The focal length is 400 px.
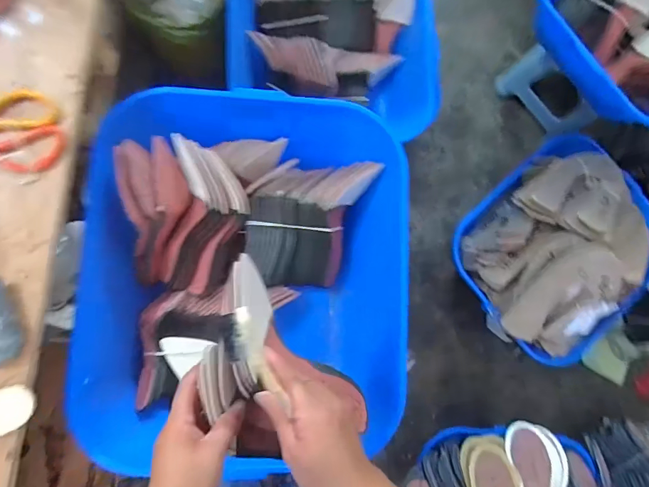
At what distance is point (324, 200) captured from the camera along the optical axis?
73.5 cm

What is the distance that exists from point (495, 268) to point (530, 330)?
200 millimetres

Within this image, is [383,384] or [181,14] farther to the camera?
[181,14]

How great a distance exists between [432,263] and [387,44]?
0.68m

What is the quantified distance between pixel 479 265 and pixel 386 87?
0.58m

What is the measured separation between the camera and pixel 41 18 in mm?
561

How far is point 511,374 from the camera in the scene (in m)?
1.30

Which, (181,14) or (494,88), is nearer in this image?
(181,14)

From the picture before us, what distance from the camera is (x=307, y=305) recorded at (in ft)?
2.70

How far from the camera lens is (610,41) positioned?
998 millimetres

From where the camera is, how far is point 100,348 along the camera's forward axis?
25.26 inches

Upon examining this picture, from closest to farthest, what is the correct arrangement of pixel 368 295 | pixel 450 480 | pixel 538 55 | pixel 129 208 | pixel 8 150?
pixel 8 150, pixel 129 208, pixel 368 295, pixel 450 480, pixel 538 55

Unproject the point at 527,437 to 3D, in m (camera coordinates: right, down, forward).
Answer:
(0.515, 0.491, 1.011)

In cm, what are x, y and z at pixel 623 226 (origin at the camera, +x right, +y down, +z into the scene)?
(77.6, -4.3, 103.7)

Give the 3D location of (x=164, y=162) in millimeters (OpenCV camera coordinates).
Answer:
(-267, -134, 664)

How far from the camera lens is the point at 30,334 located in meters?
0.51

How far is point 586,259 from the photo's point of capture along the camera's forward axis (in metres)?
1.04

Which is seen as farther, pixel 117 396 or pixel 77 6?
pixel 117 396

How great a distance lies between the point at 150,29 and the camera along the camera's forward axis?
1090 mm

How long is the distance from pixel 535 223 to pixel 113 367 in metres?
1.07

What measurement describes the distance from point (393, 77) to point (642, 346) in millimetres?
1220

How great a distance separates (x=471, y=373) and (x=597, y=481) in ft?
1.37

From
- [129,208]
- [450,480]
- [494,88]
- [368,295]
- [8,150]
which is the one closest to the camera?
[8,150]
